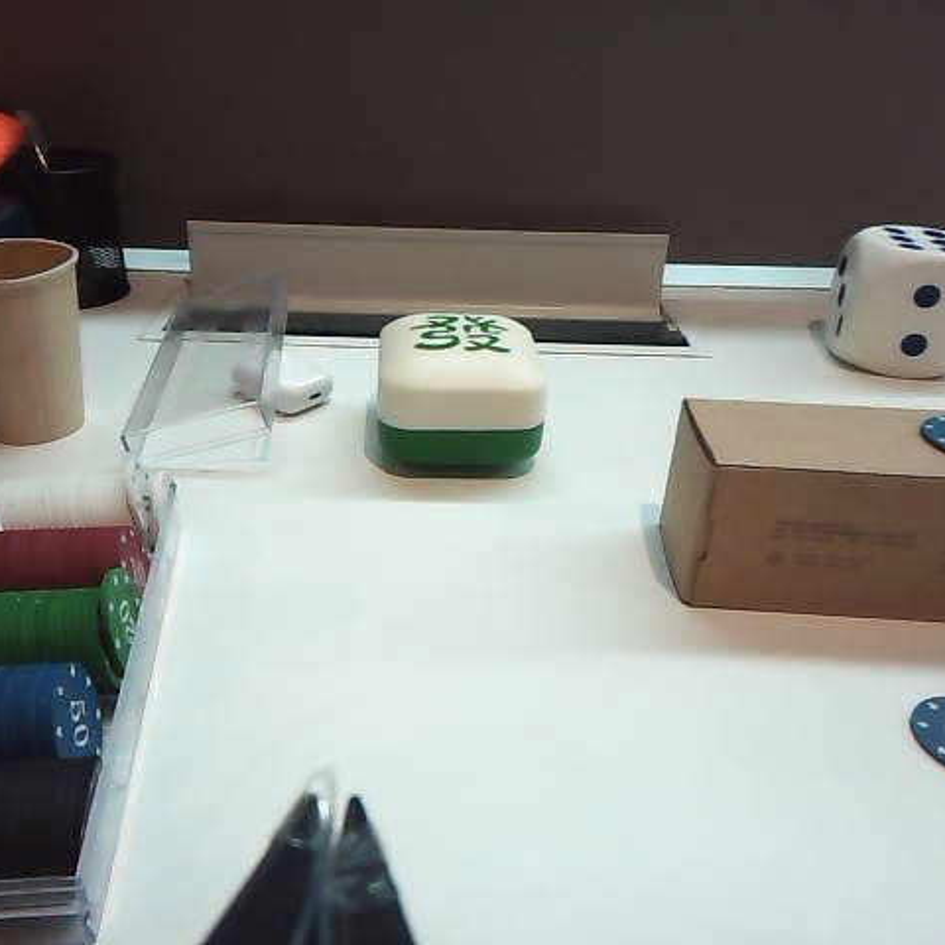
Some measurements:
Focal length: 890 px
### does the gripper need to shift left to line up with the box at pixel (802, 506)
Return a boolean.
False

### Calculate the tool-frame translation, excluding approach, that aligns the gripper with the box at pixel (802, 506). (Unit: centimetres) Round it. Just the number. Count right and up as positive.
[16, -10]

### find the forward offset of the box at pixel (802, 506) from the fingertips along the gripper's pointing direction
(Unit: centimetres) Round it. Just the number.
24

